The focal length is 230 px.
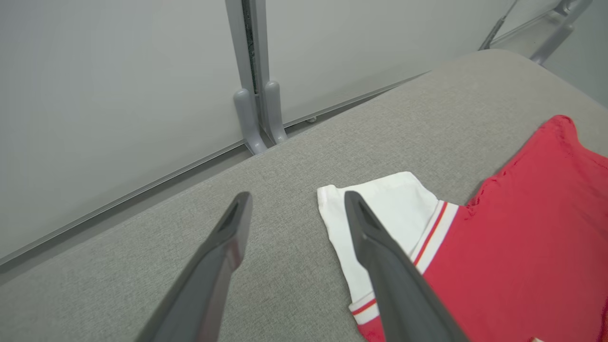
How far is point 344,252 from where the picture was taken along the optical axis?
224 mm

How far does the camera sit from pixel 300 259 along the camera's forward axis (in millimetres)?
222

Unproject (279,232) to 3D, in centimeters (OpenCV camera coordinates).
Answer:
(-2.6, 5.3, 23.7)

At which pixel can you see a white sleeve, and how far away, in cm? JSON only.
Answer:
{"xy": [380, 204], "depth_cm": 24.9}

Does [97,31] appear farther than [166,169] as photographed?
No

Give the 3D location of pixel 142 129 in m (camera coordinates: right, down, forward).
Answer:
(-0.316, -0.100, 0.441)

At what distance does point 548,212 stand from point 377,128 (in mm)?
224

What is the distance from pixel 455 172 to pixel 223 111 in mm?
474

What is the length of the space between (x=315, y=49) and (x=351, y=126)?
0.316m

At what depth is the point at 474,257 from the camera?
225 millimetres

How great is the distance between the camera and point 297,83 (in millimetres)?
588

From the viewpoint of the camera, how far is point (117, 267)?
0.731ft

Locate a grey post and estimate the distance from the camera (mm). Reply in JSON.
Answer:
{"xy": [249, 95], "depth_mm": 534}

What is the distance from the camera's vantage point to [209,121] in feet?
1.728

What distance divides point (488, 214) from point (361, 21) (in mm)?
514

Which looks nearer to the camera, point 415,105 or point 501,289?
point 501,289

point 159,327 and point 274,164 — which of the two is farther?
point 274,164

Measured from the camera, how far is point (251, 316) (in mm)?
198

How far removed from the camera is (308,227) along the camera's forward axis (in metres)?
0.240
